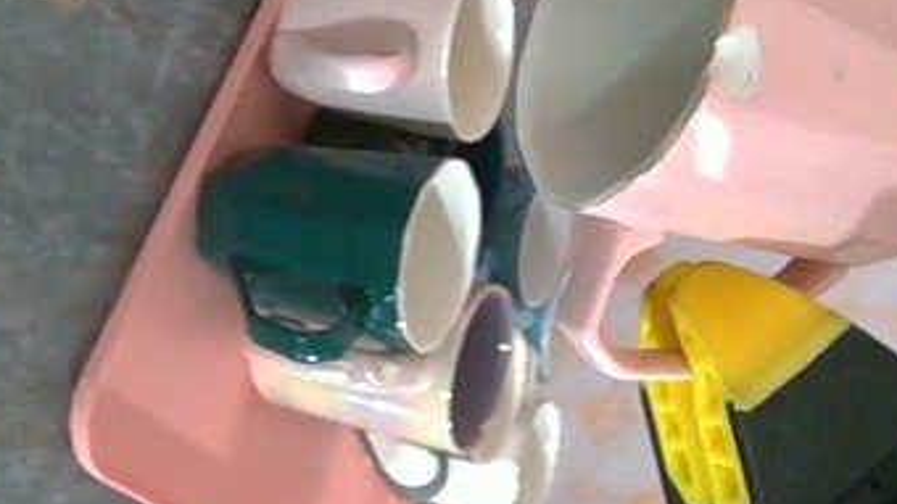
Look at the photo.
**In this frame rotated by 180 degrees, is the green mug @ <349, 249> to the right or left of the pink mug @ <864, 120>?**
right

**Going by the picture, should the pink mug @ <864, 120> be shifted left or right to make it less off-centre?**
left

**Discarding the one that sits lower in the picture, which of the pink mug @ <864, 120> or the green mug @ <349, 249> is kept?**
the pink mug

